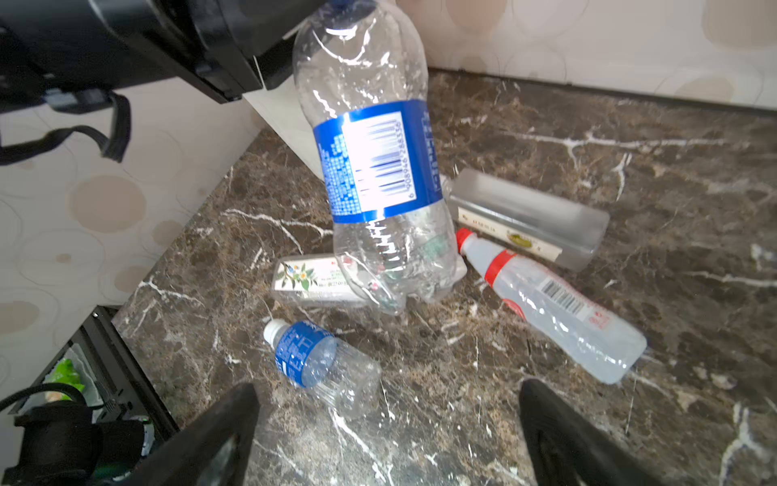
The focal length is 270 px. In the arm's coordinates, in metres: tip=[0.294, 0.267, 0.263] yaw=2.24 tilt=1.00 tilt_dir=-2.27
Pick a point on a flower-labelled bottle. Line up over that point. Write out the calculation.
Flower-labelled bottle: at (311, 278)
Where the gripper would land: (453, 396)
Error right in the image ≈ -0.159 m
Error up in the image ≈ 0.128 m
Image right, in the arm's axes = (cos(yaw), sin(yaw)) = (cos(2.24), sin(2.24)) = (-0.620, 0.784)
Image up, in the arm's axes = (-sin(yaw), cos(yaw)) = (-0.784, -0.620)
Move = error right * image right + error up * image up = -0.159 * (-0.620, 0.784) + 0.128 * (-0.784, -0.620) = (-0.002, -0.204) m
New position = tip + move = (0.294, 0.267) + (-0.002, -0.204) = (0.292, 0.063) m
Distance to move = sqrt((-0.002)^2 + (-0.204)^2) = 0.204 m
Already lined up (within 0.02 m)? 0.204 >= 0.02, so no
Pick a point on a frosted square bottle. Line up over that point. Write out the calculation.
Frosted square bottle: at (525, 218)
Where the gripper would land: (453, 396)
Error right in the image ≈ 0.107 m
Error up in the image ≈ 0.166 m
Image right, in the arm's axes = (cos(yaw), sin(yaw)) = (cos(2.24), sin(2.24)) = (-0.620, 0.784)
Image up, in the arm's axes = (-sin(yaw), cos(yaw)) = (-0.784, -0.620)
Move = error right * image right + error up * image up = 0.107 * (-0.620, 0.784) + 0.166 * (-0.784, -0.620) = (-0.196, -0.019) m
New position = tip + move = (0.294, 0.267) + (-0.196, -0.019) = (0.098, 0.248) m
Distance to move = sqrt((-0.196)^2 + (-0.019)^2) = 0.197 m
Already lined up (within 0.02 m)? 0.197 >= 0.02, so no
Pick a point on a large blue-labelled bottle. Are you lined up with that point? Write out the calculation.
Large blue-labelled bottle: at (378, 168)
Where the gripper would land: (453, 396)
Error right in the image ≈ 0.005 m, ignoring height (the point only appears left of the landing spot because of the viewpoint)
Error up in the image ≈ 0.077 m
Image right, in the arm's axes = (cos(yaw), sin(yaw)) = (cos(2.24), sin(2.24)) = (-0.620, 0.784)
Image up, in the arm's axes = (-sin(yaw), cos(yaw)) = (-0.784, -0.620)
Move = error right * image right + error up * image up = 0.005 * (-0.620, 0.784) + 0.077 * (-0.784, -0.620) = (-0.063, -0.044) m
New position = tip + move = (0.294, 0.267) + (-0.063, -0.044) = (0.231, 0.223) m
Distance to move = sqrt((-0.063)^2 + (-0.044)^2) = 0.077 m
Lined up (within 0.02 m)? 0.077 >= 0.02, so no
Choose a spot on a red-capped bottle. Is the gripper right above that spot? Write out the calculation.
Red-capped bottle: at (550, 303)
Where the gripper would land: (453, 396)
Error right in the image ≈ 0.109 m
Error up in the image ≈ 0.075 m
Image right, in the arm's axes = (cos(yaw), sin(yaw)) = (cos(2.24), sin(2.24)) = (-0.620, 0.784)
Image up, in the arm's axes = (-sin(yaw), cos(yaw)) = (-0.784, -0.620)
Move = error right * image right + error up * image up = 0.109 * (-0.620, 0.784) + 0.075 * (-0.784, -0.620) = (-0.126, 0.039) m
New position = tip + move = (0.294, 0.267) + (-0.126, 0.039) = (0.168, 0.306) m
Distance to move = sqrt((-0.126)^2 + 0.039^2) = 0.132 m
Lined up (within 0.02 m)? 0.132 >= 0.02, so no
